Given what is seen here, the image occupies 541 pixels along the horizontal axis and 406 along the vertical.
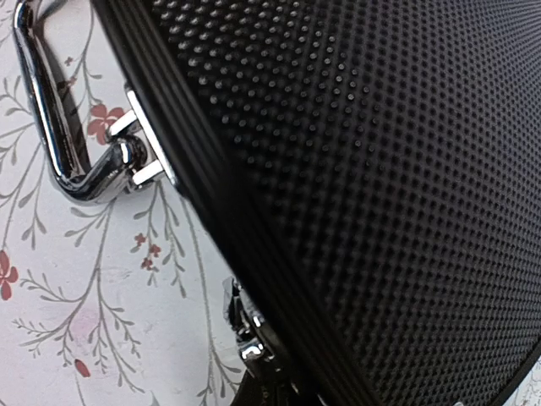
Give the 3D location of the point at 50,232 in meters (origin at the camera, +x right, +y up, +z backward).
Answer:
(-0.079, -0.011, -0.081)

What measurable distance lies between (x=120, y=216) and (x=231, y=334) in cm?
5.5

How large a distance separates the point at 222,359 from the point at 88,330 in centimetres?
5.1

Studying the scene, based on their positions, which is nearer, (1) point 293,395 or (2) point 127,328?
(1) point 293,395

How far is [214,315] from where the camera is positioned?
0.09 m

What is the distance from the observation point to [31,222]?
80mm

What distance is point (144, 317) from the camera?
0.09 metres

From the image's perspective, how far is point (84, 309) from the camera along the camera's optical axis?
0.271 ft

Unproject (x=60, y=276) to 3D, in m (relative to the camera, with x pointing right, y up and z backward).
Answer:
(-0.075, -0.027, -0.081)

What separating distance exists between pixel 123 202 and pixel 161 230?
16mm

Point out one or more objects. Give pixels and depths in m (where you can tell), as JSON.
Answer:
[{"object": "silver latch", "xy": [247, 334]}, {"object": "handle", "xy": [51, 127], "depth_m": 0.078}]

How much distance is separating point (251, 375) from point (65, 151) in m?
0.09

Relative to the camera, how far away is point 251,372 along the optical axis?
0.07 metres

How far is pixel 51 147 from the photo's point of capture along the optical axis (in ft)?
0.26

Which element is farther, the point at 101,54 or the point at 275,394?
the point at 101,54

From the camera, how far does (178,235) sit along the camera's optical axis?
9.1 centimetres

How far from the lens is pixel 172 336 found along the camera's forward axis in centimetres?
8.9
